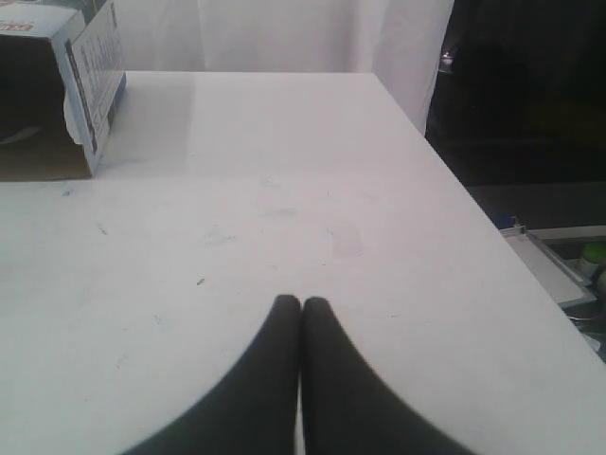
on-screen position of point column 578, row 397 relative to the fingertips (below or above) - Below.
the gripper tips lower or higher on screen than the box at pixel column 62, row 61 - Lower.
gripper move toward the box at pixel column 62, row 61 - Left by 19.2 cm, then up by 4.9 cm, then forward by 30.4 cm.
